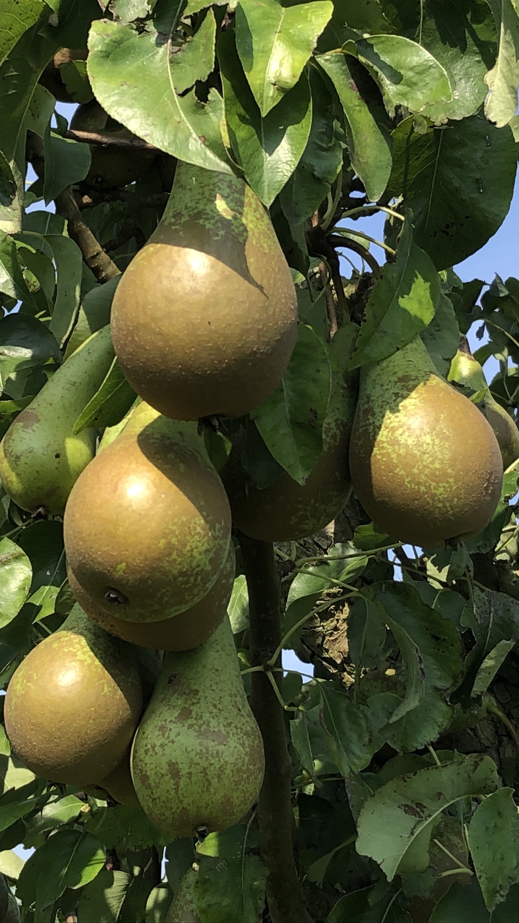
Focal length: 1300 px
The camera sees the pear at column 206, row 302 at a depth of 47.4 cm.
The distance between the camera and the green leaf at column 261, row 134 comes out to 49.8 cm.
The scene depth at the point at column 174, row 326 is 47.4 cm.
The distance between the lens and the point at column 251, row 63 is 49.9 cm.
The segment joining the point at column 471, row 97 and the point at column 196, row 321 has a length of 18.7 cm.
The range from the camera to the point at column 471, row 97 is 57.1 cm.
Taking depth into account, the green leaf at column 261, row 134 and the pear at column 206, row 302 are 7.4 cm apart.
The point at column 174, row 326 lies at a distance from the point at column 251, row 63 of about 11.0 cm.
